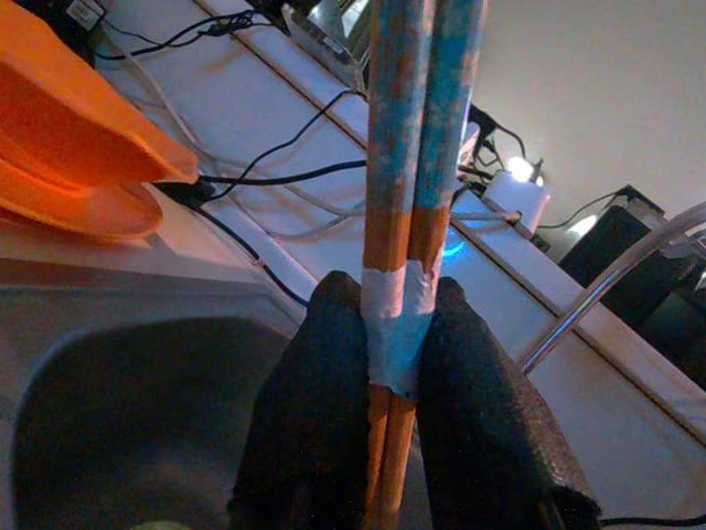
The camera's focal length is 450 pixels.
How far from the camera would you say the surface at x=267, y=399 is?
65 millimetres.
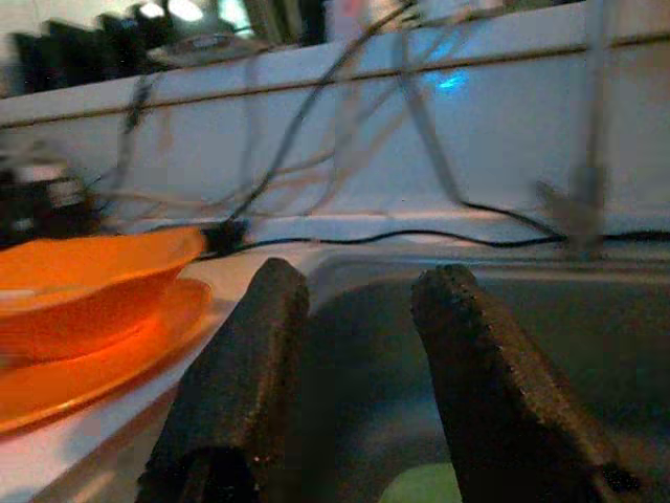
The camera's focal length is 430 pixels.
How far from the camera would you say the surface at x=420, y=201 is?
500 millimetres.
